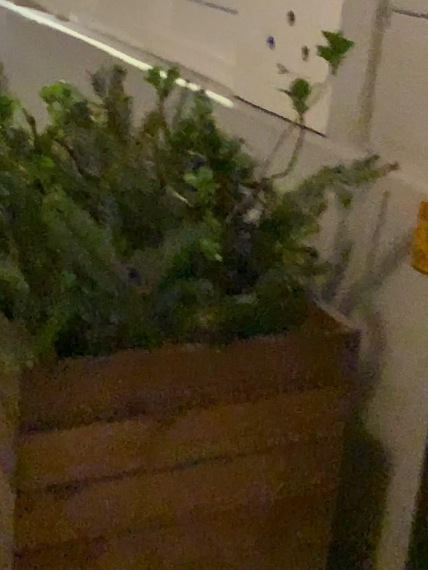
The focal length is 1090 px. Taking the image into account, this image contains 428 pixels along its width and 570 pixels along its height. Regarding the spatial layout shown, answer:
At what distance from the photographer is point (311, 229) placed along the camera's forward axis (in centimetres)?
180

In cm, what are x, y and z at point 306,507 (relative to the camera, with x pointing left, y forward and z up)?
(-15, 174, -35)

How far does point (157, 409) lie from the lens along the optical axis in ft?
5.06

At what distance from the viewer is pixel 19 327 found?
4.71ft

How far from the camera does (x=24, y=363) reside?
141cm

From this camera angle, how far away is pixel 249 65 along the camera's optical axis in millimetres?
2297

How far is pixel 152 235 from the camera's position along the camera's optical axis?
5.33 feet

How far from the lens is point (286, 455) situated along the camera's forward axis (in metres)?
1.68

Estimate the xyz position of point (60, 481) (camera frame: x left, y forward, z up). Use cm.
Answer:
(21, 151, -27)

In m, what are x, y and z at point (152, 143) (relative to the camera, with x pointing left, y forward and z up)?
(0.10, 1.71, 0.22)

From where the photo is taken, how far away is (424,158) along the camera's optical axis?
68.9 inches

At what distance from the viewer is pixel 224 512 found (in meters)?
1.67
